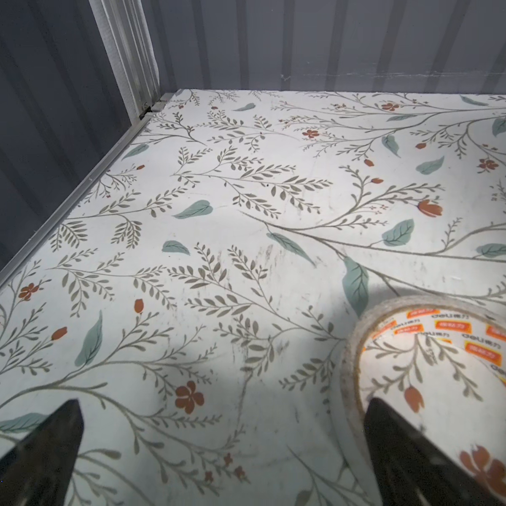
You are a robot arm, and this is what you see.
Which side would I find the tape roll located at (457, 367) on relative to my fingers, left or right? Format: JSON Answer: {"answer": "right"}
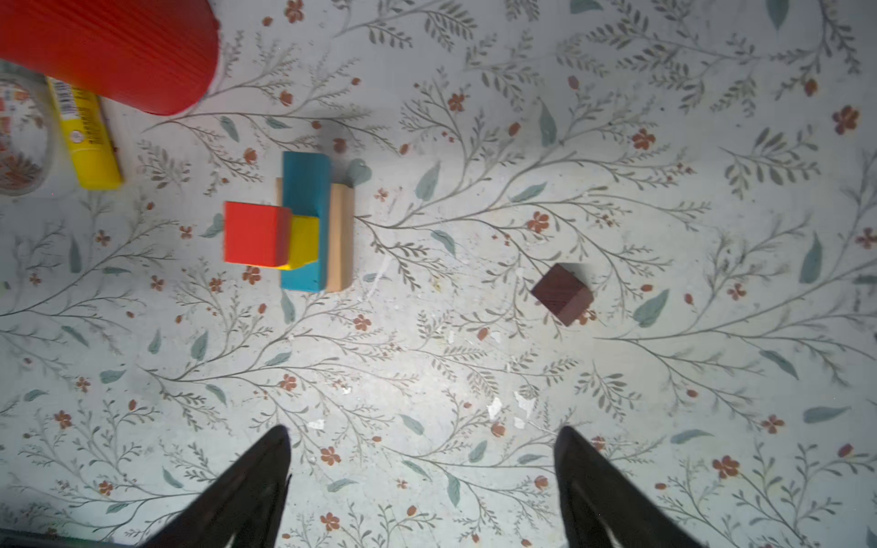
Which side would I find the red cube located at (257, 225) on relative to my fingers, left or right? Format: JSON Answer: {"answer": "left"}
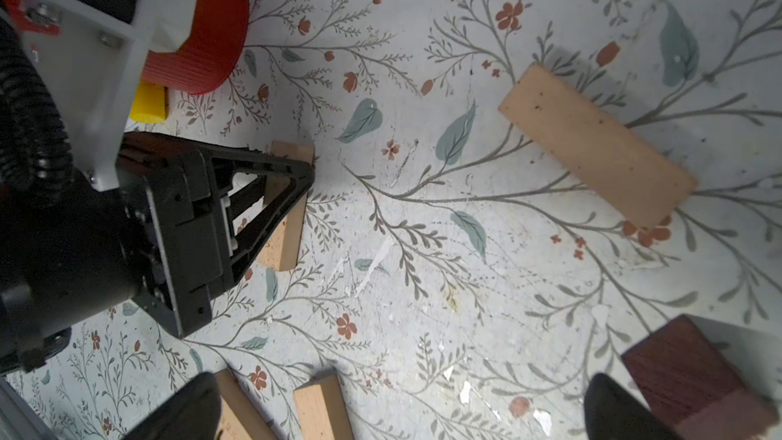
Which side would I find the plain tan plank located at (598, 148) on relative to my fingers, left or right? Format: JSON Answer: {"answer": "right"}
